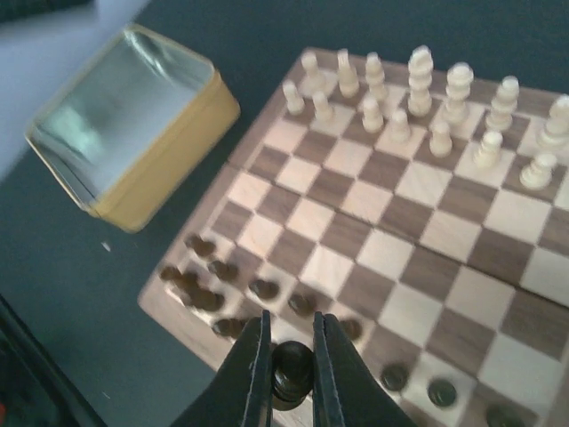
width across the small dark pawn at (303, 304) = 1.9 centimetres
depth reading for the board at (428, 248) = 22.9 centimetres
